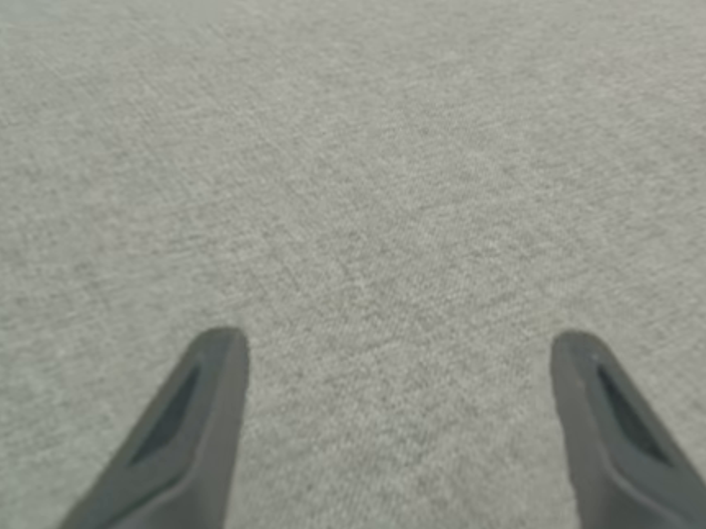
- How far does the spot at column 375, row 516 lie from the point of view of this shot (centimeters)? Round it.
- Roughly 12 centimeters.
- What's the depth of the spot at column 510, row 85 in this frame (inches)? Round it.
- The depth is 9 inches.
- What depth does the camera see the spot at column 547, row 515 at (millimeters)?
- 117 millimeters from the camera.
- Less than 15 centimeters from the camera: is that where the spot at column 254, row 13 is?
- No.
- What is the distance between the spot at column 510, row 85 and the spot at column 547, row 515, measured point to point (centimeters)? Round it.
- I get 14 centimeters.
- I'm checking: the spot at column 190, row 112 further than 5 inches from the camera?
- Yes.
